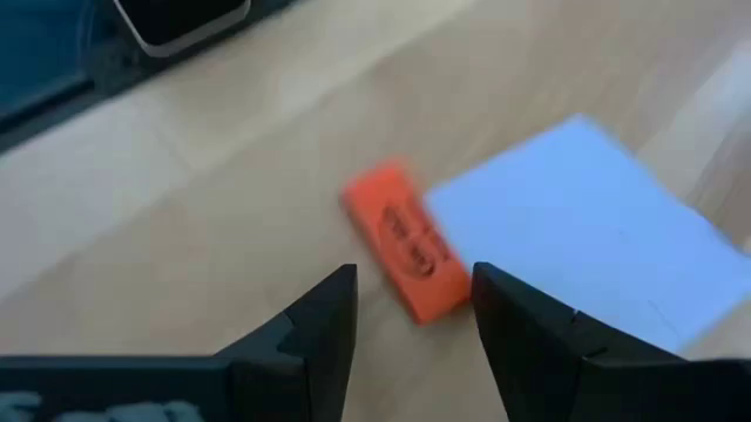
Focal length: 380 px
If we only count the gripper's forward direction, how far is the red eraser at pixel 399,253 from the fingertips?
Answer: 0.007 m.
